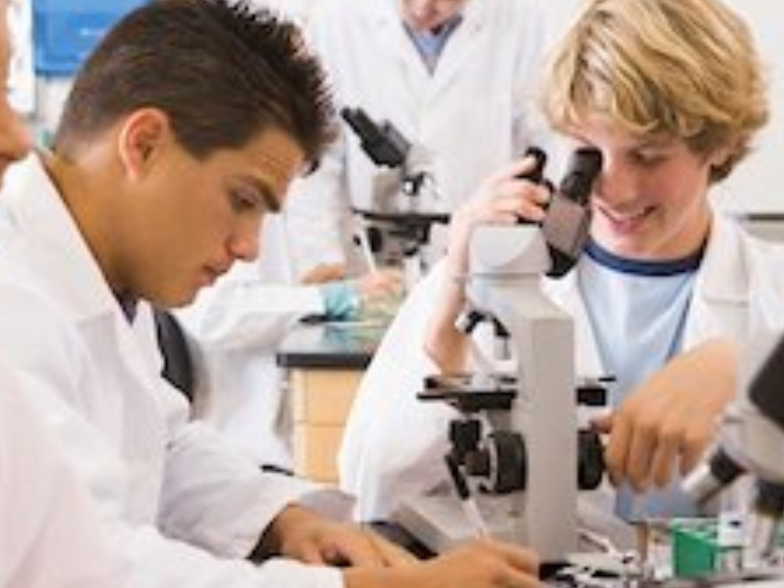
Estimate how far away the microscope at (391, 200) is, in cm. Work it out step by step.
Opposite edges: (389, 121), (406, 274)
True size ≈ 34.2 cm
Size in pixels = √((406 - 389)² + (274 - 121)²) = 154 px
Focal length ≈ 1680 px
Depth = focal length · true size / size in pixels = 1680 · 34.2 / 154 = 373.1 cm
